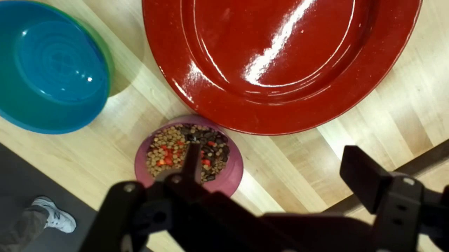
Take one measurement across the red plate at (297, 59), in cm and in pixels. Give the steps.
Physical size ≈ 23.0 cm
Opposite edges: (159, 67), (391, 67)
Size in pixels = 391 − 159 = 232 px
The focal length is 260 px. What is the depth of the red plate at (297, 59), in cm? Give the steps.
Distance from the camera = focal length × physical size ÷ size in pixels = 260 × 23.0 ÷ 232 = 25.8 cm
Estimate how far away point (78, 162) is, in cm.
31.7
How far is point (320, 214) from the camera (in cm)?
9.6
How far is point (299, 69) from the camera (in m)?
0.279
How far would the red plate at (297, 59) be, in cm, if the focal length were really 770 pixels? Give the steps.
Distance from the camera = focal length × physical size ÷ size in pixels = 770 × 23.0 ÷ 232 = 76.3 cm
